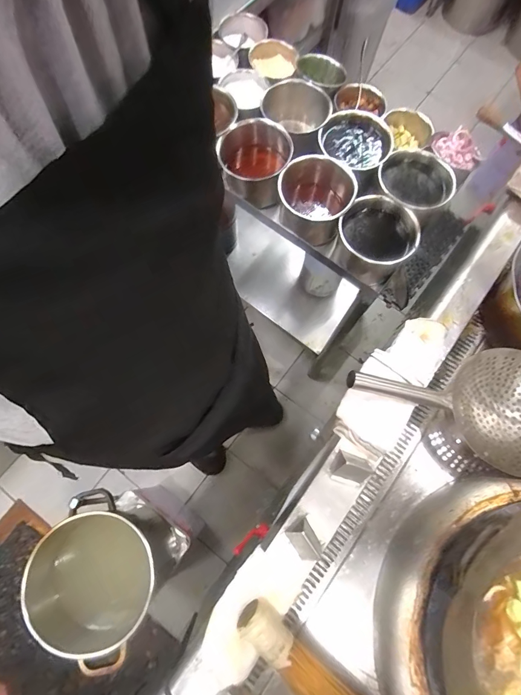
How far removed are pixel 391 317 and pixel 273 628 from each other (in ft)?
4.24

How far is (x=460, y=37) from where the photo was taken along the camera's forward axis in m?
2.07

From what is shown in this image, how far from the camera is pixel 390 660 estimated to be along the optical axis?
0.58m

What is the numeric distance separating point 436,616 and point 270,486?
85.2 cm

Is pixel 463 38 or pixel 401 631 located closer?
pixel 401 631

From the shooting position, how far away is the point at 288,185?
76.0 cm

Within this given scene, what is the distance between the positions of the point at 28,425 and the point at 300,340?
1.10 meters

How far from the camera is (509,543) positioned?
55.2 cm

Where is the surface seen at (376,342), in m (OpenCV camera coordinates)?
(0.478, -0.019, 1.559)

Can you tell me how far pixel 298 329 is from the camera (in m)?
1.35

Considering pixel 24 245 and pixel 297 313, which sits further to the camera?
pixel 297 313

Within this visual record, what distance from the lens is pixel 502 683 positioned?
496 millimetres

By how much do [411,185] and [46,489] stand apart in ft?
4.90

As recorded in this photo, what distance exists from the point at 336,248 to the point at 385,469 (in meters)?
0.46

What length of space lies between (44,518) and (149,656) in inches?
22.83

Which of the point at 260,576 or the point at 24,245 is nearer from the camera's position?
the point at 24,245

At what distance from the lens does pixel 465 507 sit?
62.5 centimetres

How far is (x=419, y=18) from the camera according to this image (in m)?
2.13

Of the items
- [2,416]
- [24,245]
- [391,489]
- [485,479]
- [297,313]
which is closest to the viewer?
[24,245]

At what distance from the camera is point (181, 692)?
1.877ft

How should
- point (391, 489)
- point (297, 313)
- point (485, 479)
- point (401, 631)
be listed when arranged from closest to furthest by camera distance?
point (401, 631), point (485, 479), point (391, 489), point (297, 313)

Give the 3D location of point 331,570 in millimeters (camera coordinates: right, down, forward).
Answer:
(127, 399, 674)

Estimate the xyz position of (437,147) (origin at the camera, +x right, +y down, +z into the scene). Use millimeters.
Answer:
(390, -439, 829)
